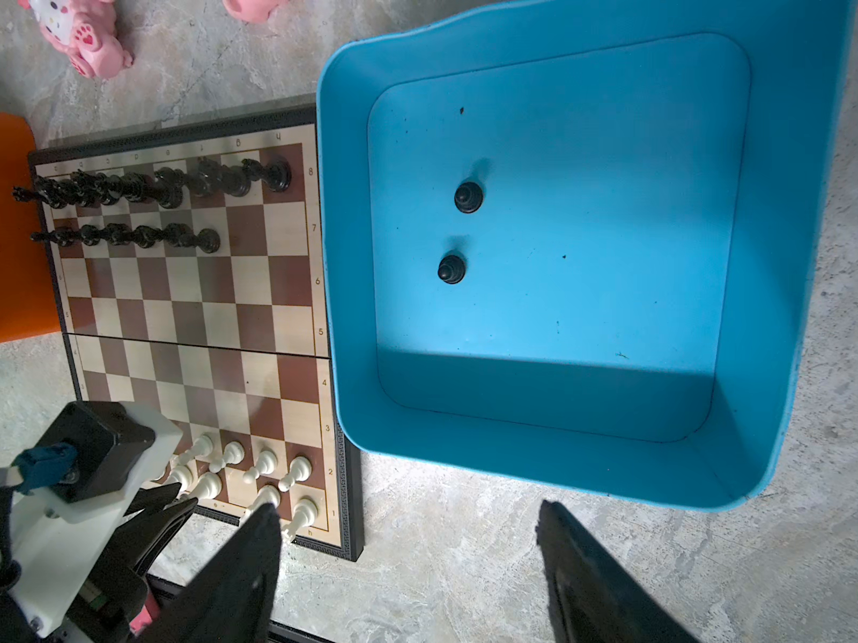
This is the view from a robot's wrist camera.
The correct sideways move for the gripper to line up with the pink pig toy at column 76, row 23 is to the left.
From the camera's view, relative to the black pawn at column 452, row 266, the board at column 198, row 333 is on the left.
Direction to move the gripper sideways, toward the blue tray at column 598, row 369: right.
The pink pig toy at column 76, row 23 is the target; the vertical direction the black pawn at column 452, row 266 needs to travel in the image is up.
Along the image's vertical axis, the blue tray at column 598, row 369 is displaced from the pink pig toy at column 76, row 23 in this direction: down.
